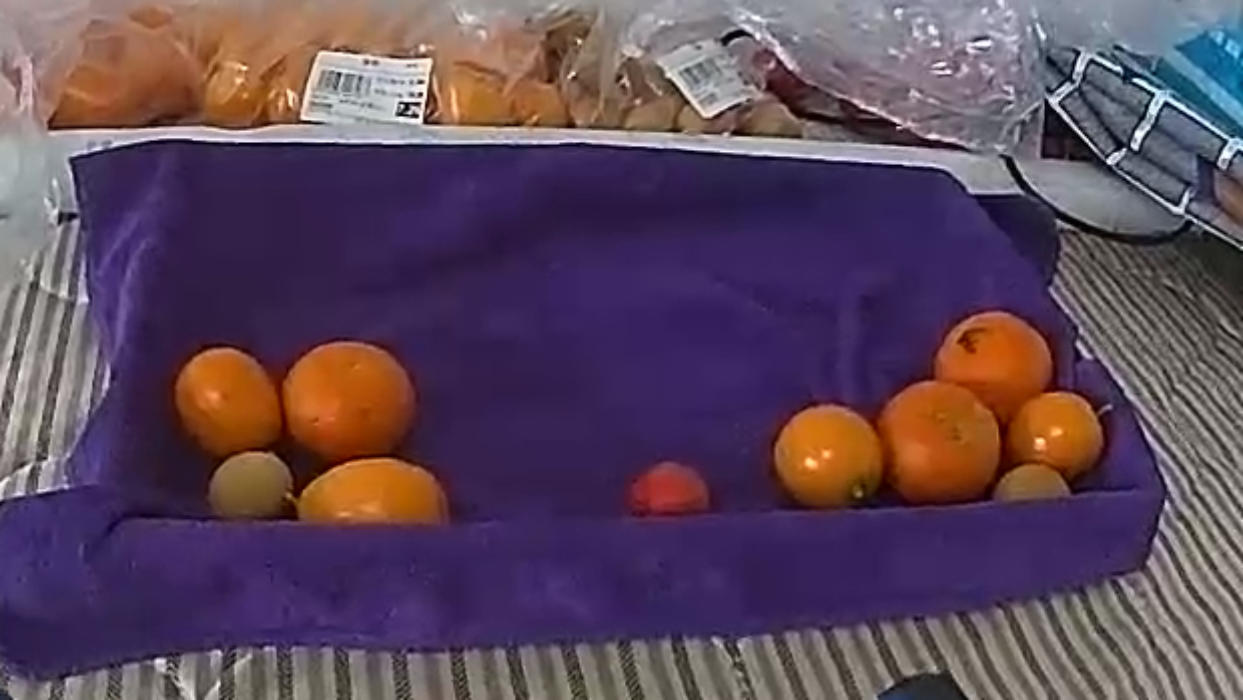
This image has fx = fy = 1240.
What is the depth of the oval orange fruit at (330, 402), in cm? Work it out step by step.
True span ≈ 4.1 cm
Opposite edges: (281, 402), (416, 402)
Span in the image = 416 - 281 = 135 px
Distance = focal length × true span / span in the image = 1240 × 4.1 / 135 = 37.7 cm
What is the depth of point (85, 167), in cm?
45.6
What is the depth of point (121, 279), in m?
0.422
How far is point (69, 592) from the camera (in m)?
0.309
